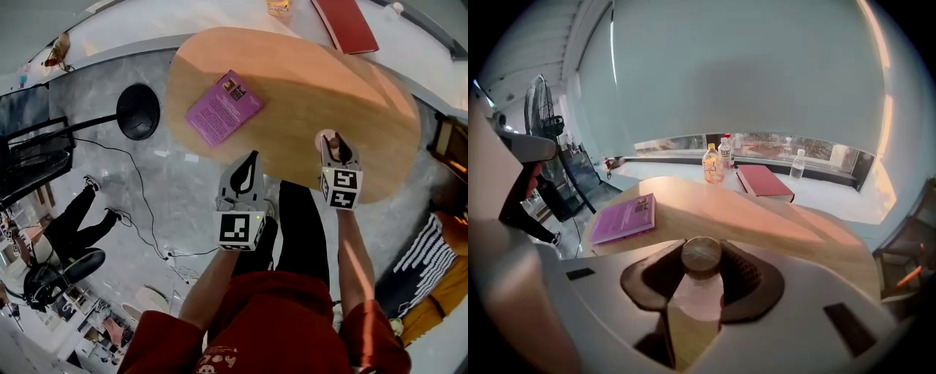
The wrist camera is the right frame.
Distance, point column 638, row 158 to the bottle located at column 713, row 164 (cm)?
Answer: around 110.8 cm
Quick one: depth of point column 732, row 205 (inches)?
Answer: around 13.5 in
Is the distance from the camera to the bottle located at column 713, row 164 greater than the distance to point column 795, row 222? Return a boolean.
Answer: true
